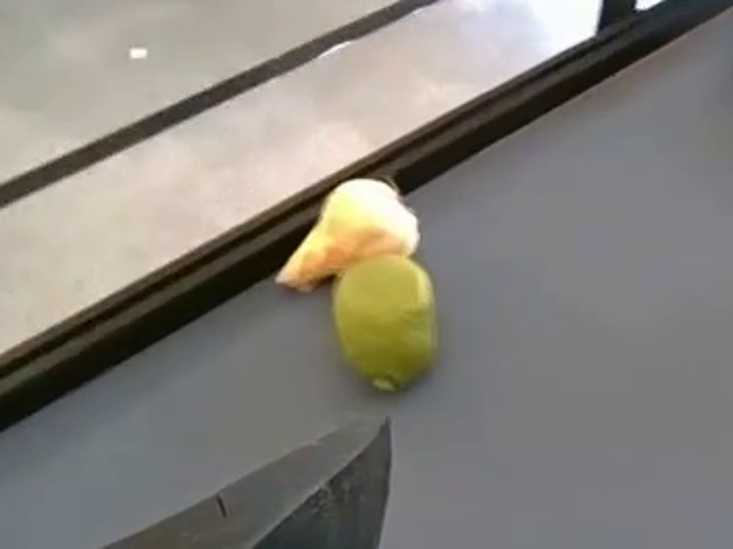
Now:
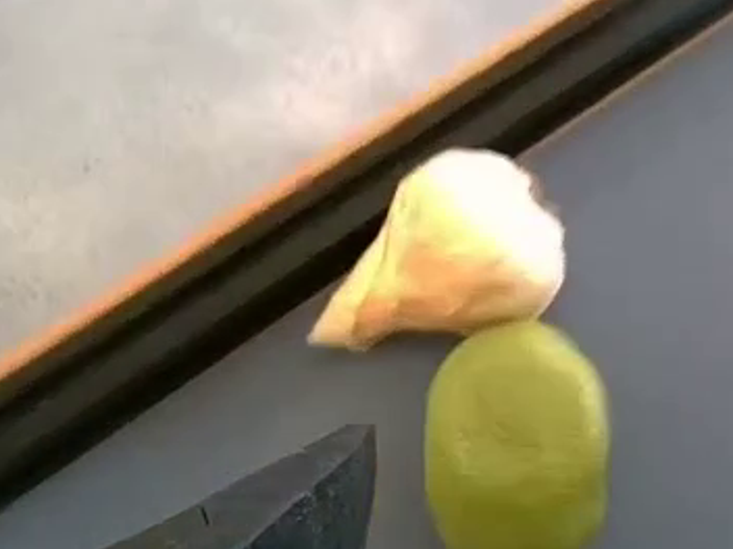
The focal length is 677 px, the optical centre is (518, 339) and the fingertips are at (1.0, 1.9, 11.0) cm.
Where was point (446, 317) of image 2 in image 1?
[351, 256]
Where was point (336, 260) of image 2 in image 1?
[293, 242]
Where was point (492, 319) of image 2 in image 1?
[376, 259]
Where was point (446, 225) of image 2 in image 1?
[351, 210]
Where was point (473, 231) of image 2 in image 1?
[365, 212]
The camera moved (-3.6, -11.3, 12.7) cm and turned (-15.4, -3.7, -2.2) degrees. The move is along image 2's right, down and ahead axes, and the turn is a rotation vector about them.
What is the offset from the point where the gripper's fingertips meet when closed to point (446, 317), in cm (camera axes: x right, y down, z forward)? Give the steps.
Match in image 1: (351, 256)
Lens distortion: small
Without the rotation = (351, 256) rotated by (15.4, 3.7, 2.2) degrees = (394, 57)
Disparity in y = 57 - 317 = -260 px
Pixels from centre = 57 - 339 = -282 px
Depth = (focal length * move down - pixels from centre * move ahead) / disparity = (677 * (-11.3) - (-282) * 12.7) / (-260) = (-7650.1 - (-3581.4)) / (-260) = -4068.7 / (-260) = 15.6 cm
Right of the camera = (x - centre x) * depth / focal length = (446 - 518) * 15.6 / 677 = -1.7 cm
Down from the camera = (y - centre y) * depth / focal length = (317 - 339) * 15.6 / 677 = -0.5 cm
Offset = (right, down, depth) - fingertips = (-1.7, -0.5, 15.6) - (1.0, 1.9, 11.0) = (-2.7, -2.4, 4.6) cm
Is that point where the fingertips would close? no
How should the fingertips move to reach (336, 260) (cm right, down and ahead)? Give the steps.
Match in image 1: (293, 242)
Lens distortion: small
Without the rotation = (293, 242) rotated by (15.4, 3.7, 2.2) degrees = (333, 39)
Disparity in y = 39 - 260 = -221 px
Pixels from centre = 39 - 339 = -300 px
Depth = (focal length * move down - pixels from centre * move ahead) / disparity = (677 * (-11.3) - (-300) * 12.7) / (-221) = (-7650.1 - (-3810)) / (-221) = -3840.1 / (-221) = 17.4 cm
Right of the camera = (x - centre x) * depth / focal length = (336 - 518) * 17.4 / 677 = -4.7 cm
Down from the camera = (y - centre y) * depth / focal length = (260 - 339) * 17.4 / 677 = -2.0 cm
Offset = (right, down, depth) - fingertips = (-4.7, -2.0, 17.4) - (1.0, 1.9, 11.0) = (-5.7, -3.9, 6.4) cm
Is that point where the fingertips would close? no
